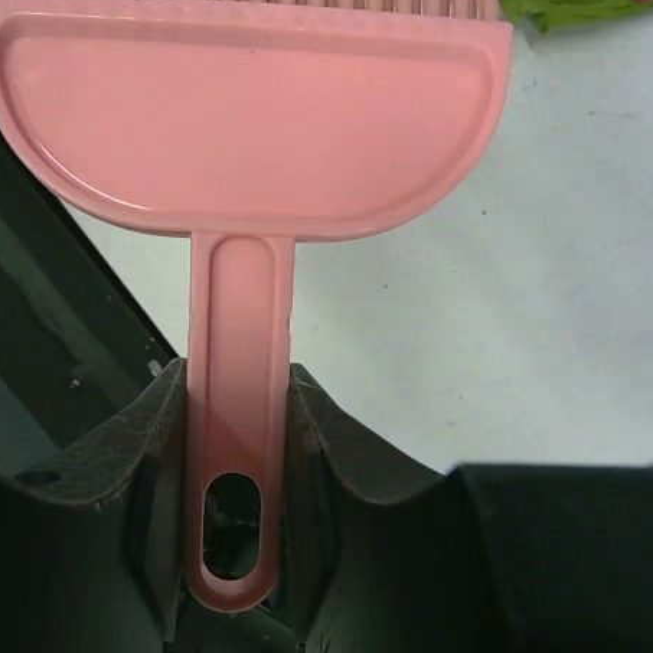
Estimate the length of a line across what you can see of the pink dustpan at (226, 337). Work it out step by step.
Physical size: about 12.9 cm
Opposite edges: (210, 606), (246, 3)
Size in the image = sqrt((246 - 210)^2 + (606 - 3)^2) = 604 px
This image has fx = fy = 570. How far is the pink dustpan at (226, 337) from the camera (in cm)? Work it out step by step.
Distance = focal length * physical size / size in the image = 570 * 12.9 / 604 = 12.2 cm
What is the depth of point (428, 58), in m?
0.120
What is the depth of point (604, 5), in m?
0.271
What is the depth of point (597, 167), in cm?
30.4
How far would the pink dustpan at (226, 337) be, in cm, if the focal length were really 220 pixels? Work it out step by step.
Distance = focal length * physical size / size in the image = 220 * 12.9 / 604 = 4.7 cm
